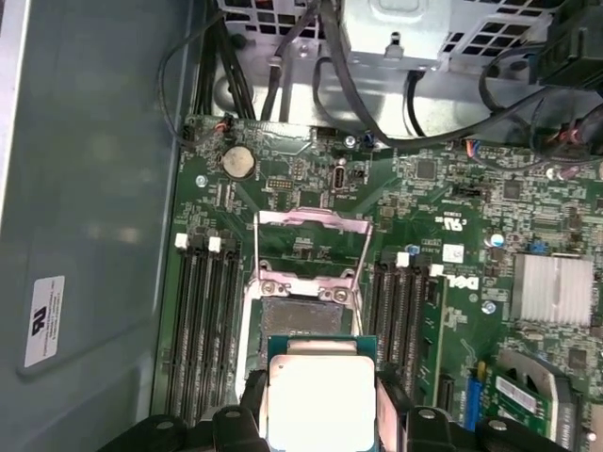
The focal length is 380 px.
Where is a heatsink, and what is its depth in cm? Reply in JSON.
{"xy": [556, 287], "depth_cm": 23.3}
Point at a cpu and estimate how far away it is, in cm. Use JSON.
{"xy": [320, 396], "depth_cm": 14.9}
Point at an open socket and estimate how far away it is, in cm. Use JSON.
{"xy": [300, 315], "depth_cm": 23.9}
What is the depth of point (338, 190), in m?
0.246
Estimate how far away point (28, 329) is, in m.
0.124
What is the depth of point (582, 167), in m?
0.247
